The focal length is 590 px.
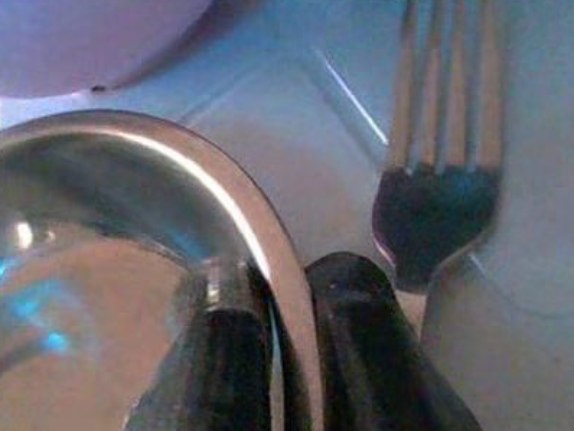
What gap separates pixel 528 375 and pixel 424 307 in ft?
0.062

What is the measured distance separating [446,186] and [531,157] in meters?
0.016

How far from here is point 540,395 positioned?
0.091 m

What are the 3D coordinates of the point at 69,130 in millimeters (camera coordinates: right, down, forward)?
(-53, -21, 140)

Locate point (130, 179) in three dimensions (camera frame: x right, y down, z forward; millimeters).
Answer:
(-36, -8, 134)

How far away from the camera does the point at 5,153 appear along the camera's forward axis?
0.472ft

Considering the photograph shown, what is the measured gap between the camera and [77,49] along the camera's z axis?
0.146 m

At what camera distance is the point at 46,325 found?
14.5cm

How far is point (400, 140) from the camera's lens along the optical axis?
0.124 meters

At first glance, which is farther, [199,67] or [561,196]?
[199,67]

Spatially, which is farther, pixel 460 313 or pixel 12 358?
pixel 12 358

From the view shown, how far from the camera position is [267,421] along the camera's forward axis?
0.061 metres

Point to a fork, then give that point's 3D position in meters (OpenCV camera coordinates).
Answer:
(439, 154), at (0.030, -0.012, 0.119)

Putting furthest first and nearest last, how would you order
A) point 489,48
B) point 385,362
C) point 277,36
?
1. point 277,36
2. point 489,48
3. point 385,362

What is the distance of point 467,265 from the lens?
0.106 metres

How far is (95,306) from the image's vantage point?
14.0 centimetres

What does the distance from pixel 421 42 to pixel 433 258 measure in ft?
0.190

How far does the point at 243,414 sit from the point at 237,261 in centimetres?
4.0
